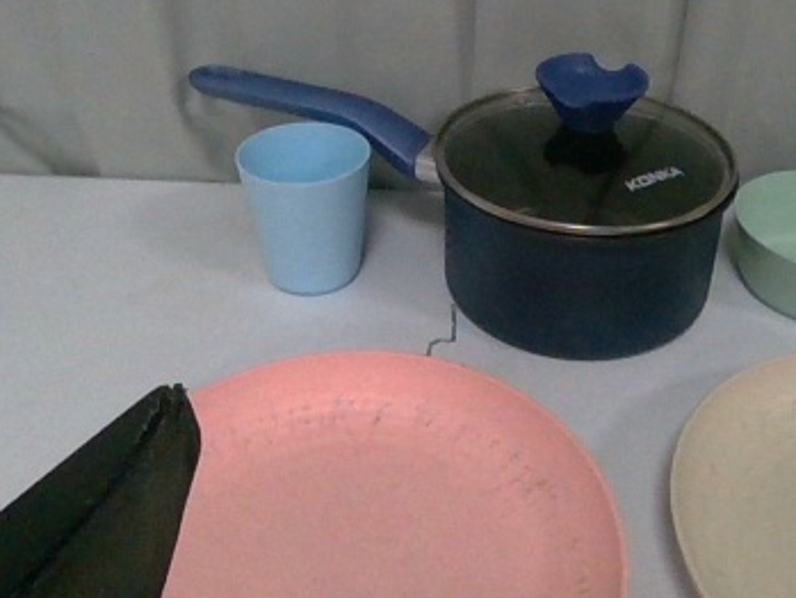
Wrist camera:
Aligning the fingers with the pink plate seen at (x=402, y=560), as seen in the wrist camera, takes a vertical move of 25.3 cm down.
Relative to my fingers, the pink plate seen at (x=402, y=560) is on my left.
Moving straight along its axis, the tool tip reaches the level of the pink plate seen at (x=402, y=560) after 17.9 cm.
